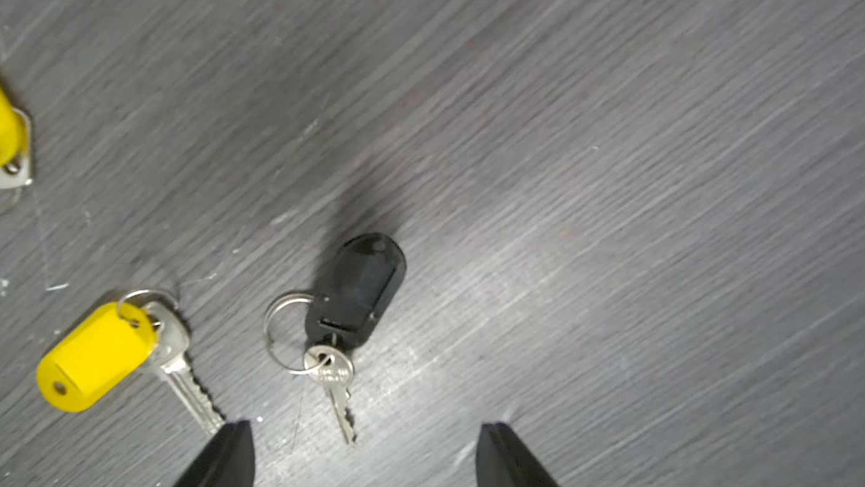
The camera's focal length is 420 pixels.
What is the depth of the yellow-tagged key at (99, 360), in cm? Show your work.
Physical span ≈ 2.2 cm
Opposite edges: (72, 331), (119, 381)
Span in the image = √((119 - 72)² + (381 - 331)²) = 69 px
Distance = focal length · physical span / span in the image = 420 · 2.2 / 69 = 13.4 cm
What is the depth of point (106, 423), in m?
0.155
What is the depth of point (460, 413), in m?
0.153
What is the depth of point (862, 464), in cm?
15.7
